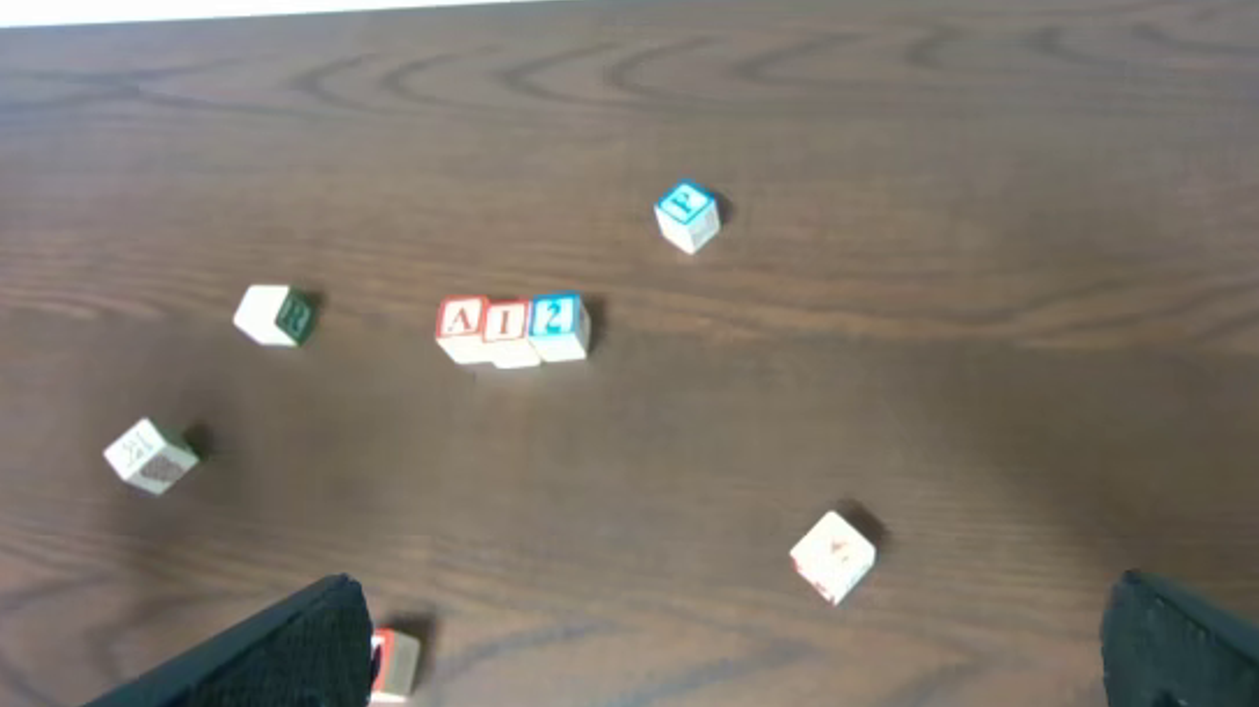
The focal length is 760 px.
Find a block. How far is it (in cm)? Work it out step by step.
Position in the image: (147, 455)
Edges: (127, 430), (172, 483)
Size in the image = √((172 − 127)² + (483 − 430)²) = 70 px
True size ≈ 4.1 cm
Depth = focal length × true size / size in the image = 760 × 4.1 / 70 = 44.5 cm
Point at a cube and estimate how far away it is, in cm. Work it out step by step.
Position in the image: (689, 221)
Edges: (667, 192), (711, 237)
Size in the image = √((711 − 667)² + (237 − 192)²) = 63 px
True size ≈ 4.1 cm
Depth = focal length × true size / size in the image = 760 × 4.1 / 63 = 49.5 cm
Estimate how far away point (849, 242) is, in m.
0.497
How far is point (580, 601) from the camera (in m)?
0.404
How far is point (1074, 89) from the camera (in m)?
0.536
